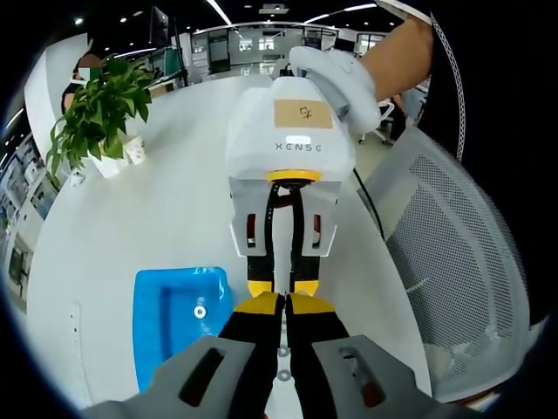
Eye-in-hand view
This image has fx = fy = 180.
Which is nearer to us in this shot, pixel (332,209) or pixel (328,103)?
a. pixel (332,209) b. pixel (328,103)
b

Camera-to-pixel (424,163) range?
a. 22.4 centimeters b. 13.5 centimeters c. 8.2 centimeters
a

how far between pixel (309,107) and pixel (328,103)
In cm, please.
1.2 centimeters

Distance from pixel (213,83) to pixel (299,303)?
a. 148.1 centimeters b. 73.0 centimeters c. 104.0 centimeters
a

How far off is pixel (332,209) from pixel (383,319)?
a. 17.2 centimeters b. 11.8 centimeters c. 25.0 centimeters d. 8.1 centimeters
a

